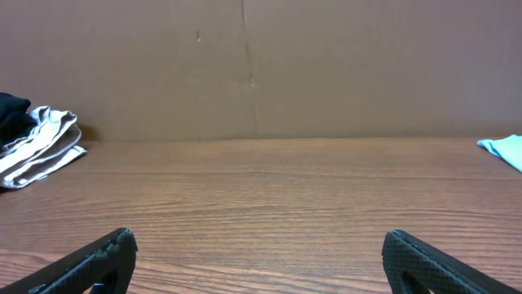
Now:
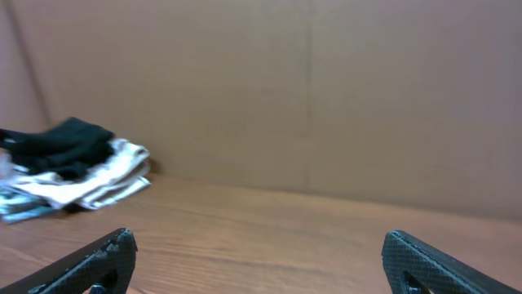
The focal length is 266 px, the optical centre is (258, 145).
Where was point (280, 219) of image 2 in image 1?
[230, 165]
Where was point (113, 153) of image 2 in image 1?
[34, 123]
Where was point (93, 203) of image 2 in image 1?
[18, 181]
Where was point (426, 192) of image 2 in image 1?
[367, 120]
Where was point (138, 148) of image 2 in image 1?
[63, 114]
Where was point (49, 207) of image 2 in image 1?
out of view
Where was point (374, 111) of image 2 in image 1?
[313, 43]
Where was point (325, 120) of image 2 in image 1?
[265, 58]
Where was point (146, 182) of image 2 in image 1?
[81, 151]
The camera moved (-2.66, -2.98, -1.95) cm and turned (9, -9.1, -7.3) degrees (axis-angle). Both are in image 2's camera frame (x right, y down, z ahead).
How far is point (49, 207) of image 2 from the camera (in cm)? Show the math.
In image 1: out of view, so can't triangulate
Depth by eye ≈ 58.1 cm
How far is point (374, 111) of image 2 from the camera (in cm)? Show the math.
In image 1: (313, 43)
Lens distortion: small
Corrected for the turn = (313, 43) rotated by (-9, 9.1, 7.3) degrees = (366, 95)
Disparity in y = 95 - 111 = -16 px
Pixels from centre = 95 - 145 = -50 px
Depth = (focal length × move down - pixels from centre × move ahead) / disparity = (266 × (-2.98) - (-50) × (-1.95)) / (-16) = (-792.68 - 97.5) / (-16) = -890.18 / (-16) = 55.6 cm
